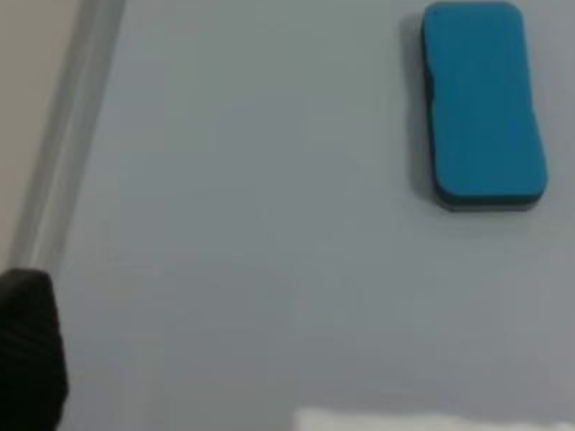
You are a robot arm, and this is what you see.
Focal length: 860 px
the eraser_width (millimetres) ... 44
the eraser camera distance (millimetres) ... 350
